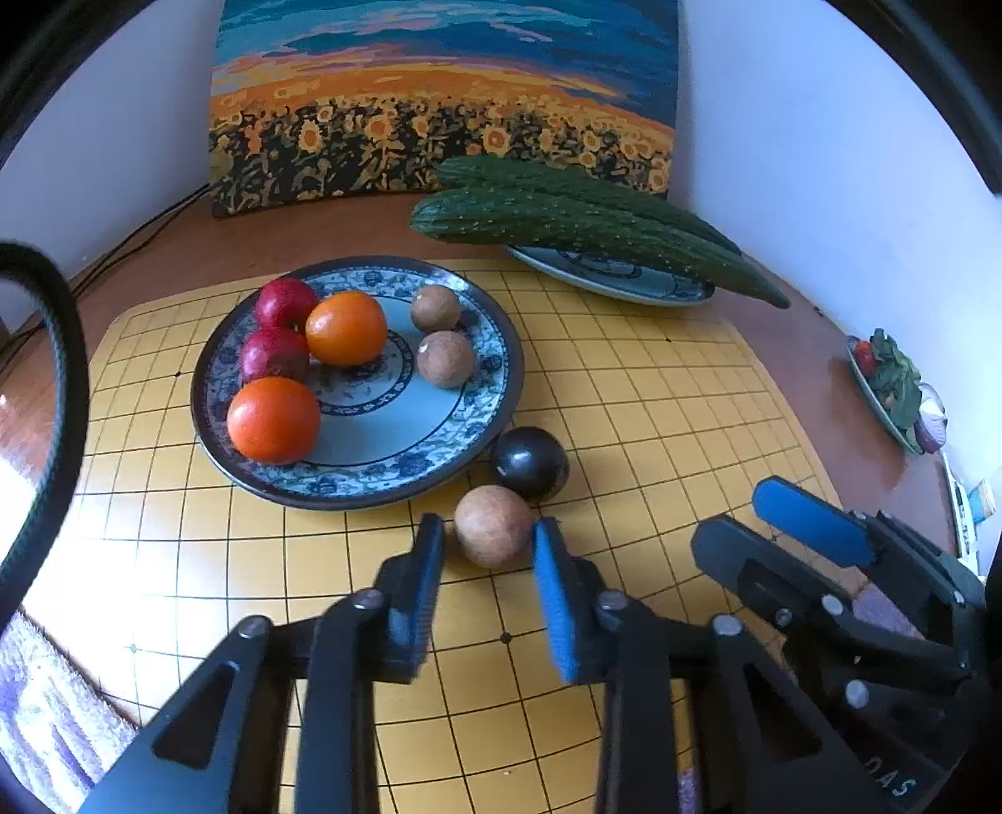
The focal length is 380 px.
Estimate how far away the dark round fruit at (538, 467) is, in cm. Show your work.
Physical span ≈ 2.8 cm
Edges: (496, 441), (564, 483)
Span in pixels = √((564 − 496)² + (483 − 441)²) = 80 px
Distance = focal length × physical span / span in pixels = 380 × 2.8 / 80 = 13.3 cm
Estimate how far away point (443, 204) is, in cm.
18.1
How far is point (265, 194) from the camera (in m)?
0.262
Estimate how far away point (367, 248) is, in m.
0.237
